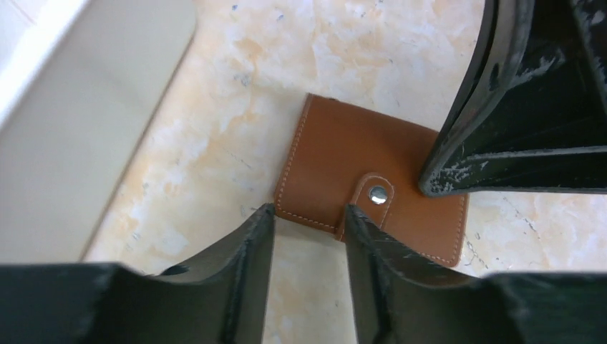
1. What's the distance from my viewpoint to the spot at pixel column 285, row 190? I need it in cm.
16.5
2. Let me know the depth of the spot at pixel column 347, row 111. I need it in cm.
18.0
3. Give the 3D distance separating the spot at pixel column 336, row 292 and the spot at pixel column 386, row 100. I need it in cm.
12.4
4. How far does the spot at pixel column 557, row 124 lie from the point of view of this shot? I need it in cm.
11.1
5. Has the spot at pixel column 170, row 48 got more than 8 cm of space between it and the camera? Answer yes or no.
Yes
6. So how far away from us is the spot at pixel column 567, row 116 in this picture? I need it in cm.
10.8
